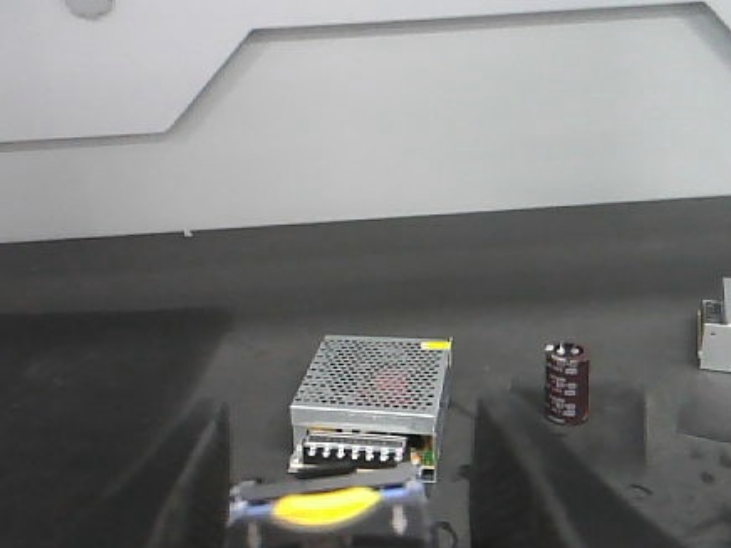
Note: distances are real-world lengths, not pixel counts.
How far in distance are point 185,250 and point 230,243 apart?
0.05 m

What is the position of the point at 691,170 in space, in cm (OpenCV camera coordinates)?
(40.2, -12.8, 103.3)

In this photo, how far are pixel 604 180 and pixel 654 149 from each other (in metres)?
0.07

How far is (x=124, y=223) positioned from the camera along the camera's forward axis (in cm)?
101.1

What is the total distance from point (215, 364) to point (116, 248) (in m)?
0.34

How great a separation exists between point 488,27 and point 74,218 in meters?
0.54

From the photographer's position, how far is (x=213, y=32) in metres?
0.90

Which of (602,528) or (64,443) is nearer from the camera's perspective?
(602,528)

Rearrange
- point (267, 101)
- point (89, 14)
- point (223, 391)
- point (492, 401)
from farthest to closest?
point (267, 101) > point (89, 14) > point (223, 391) > point (492, 401)

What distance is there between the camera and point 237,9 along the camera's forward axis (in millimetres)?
890

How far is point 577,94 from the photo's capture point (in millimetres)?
979

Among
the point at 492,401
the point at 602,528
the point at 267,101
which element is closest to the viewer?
the point at 602,528

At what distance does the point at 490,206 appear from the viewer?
1034 mm

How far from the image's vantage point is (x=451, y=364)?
2.204 feet

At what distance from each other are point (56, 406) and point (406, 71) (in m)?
0.54

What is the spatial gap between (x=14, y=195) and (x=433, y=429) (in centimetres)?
68.3

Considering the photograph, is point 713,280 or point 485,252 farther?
point 485,252

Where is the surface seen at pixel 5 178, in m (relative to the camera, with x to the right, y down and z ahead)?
(-0.426, -0.113, 0.977)

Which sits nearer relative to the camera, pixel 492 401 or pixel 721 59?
pixel 492 401

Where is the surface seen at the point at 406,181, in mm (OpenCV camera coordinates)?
(49, -112, 1013)

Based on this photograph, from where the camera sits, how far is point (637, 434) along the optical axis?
1.858 feet

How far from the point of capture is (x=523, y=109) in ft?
3.22

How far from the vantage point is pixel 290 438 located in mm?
580
